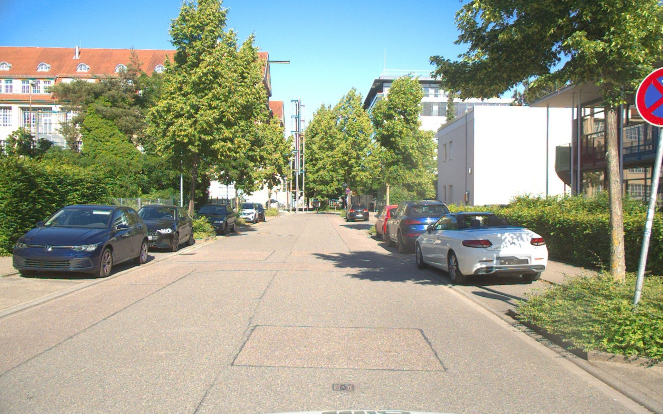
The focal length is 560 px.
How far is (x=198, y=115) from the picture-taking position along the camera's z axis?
2291 centimetres

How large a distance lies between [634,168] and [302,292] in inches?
931

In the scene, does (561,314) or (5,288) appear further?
(5,288)

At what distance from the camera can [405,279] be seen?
12045mm

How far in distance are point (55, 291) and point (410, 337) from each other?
694cm

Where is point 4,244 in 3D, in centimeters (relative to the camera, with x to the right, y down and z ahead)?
(-892, 106, 1497)

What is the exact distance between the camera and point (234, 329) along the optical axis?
693cm

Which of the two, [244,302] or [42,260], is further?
[42,260]

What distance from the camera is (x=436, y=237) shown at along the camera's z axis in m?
12.6

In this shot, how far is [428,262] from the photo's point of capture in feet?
44.0

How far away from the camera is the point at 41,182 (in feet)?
54.1

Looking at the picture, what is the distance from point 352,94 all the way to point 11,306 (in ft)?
185

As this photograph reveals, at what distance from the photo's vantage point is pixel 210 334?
666 centimetres

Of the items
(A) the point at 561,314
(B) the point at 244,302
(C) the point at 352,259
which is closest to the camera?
(A) the point at 561,314

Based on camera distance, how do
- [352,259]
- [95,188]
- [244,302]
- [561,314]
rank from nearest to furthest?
[561,314] < [244,302] < [352,259] < [95,188]

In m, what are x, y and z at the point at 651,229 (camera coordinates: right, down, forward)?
(6.23, 0.50, 11.05)

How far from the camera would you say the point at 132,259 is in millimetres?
13773

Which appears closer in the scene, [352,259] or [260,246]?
[352,259]

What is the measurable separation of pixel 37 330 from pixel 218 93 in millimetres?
15263

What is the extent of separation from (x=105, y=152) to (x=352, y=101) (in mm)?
34315

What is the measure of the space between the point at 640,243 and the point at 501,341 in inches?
256

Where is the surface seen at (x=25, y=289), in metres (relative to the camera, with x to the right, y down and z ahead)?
(-5.61, 1.49, 10.06)

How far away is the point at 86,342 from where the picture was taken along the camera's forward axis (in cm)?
638
